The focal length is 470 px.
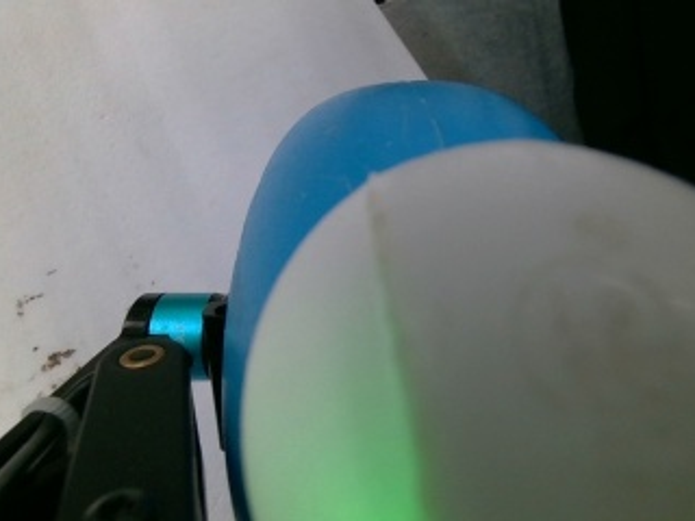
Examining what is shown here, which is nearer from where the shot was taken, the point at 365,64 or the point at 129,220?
the point at 129,220

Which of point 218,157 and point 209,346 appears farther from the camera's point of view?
point 218,157

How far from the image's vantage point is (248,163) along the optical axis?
255 millimetres

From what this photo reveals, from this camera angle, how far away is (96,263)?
0.24 meters

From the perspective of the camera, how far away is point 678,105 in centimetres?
27.4

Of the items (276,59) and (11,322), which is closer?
(11,322)

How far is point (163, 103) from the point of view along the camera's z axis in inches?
10.35

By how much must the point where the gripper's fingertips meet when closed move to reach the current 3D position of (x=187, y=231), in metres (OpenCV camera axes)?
(-0.097, -0.023, 0.134)

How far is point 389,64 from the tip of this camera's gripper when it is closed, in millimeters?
197

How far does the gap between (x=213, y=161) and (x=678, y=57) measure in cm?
27.6

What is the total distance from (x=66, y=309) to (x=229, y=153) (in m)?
0.11

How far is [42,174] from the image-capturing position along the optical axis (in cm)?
25.4

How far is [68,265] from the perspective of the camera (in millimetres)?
243

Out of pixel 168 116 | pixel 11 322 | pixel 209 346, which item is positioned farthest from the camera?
pixel 168 116

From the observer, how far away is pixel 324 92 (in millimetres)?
265

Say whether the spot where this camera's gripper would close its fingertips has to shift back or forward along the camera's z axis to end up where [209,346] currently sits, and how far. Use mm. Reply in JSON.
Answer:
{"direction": "back", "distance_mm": 19}

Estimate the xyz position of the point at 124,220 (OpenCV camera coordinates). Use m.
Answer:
(-0.115, -0.021, 0.248)

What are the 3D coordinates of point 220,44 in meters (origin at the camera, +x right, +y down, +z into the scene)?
(-0.072, -0.123, 0.271)

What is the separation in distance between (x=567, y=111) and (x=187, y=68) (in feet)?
0.86

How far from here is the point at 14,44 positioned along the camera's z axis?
27.2 cm

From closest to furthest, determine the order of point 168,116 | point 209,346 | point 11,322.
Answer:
point 209,346 → point 11,322 → point 168,116

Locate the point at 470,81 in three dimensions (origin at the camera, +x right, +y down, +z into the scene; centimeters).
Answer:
(9.4, -13.7, 35.6)

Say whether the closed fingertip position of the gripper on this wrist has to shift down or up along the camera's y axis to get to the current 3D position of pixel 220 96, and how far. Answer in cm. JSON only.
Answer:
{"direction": "up", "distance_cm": 9.8}

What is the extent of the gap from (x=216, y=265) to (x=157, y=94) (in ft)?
0.34

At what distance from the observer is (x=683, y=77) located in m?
0.27

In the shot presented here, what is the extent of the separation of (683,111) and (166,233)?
30.6 centimetres
